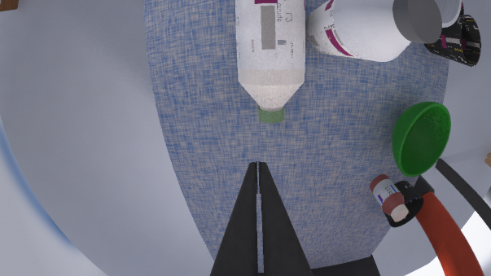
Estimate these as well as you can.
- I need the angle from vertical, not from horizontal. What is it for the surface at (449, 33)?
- 4°.
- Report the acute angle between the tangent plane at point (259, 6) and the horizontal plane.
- 19°.
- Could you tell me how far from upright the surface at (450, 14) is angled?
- 2°.
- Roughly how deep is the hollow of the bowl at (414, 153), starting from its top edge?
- 6cm.
